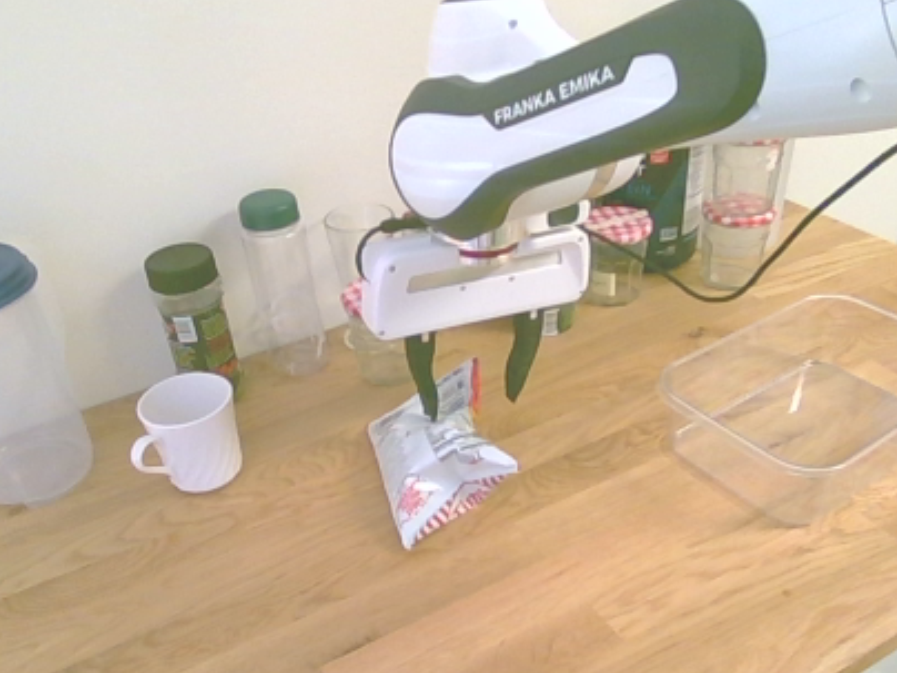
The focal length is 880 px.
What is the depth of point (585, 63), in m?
0.436
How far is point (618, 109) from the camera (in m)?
0.432
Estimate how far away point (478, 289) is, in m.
0.722
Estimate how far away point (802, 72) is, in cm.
38.8
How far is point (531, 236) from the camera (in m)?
0.688
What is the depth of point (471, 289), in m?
0.719
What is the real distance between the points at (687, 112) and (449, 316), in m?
0.338
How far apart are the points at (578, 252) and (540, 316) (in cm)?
6.7
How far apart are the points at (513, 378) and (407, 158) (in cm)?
31.3
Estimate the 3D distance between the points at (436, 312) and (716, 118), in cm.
34.2
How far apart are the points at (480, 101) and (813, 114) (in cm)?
17.7
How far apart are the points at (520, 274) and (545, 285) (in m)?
0.028
